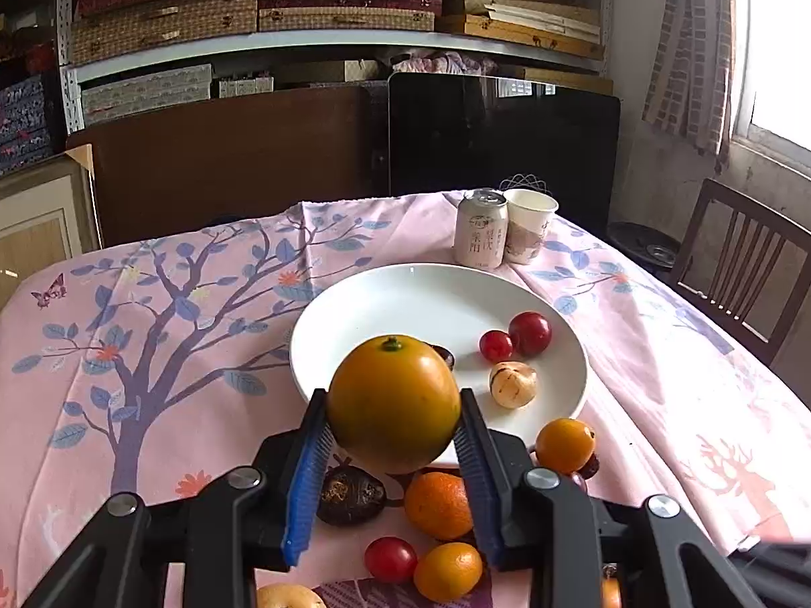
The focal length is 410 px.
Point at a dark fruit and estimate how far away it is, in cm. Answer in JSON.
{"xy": [350, 497], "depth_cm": 23.5}
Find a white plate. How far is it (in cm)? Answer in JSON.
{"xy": [439, 304], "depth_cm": 43.4}
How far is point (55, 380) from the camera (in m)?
0.305
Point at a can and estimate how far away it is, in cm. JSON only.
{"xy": [484, 207], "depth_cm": 46.7}
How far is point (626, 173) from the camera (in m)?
1.431
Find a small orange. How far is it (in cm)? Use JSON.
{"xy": [451, 570], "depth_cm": 18.7}
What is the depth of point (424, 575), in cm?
18.9
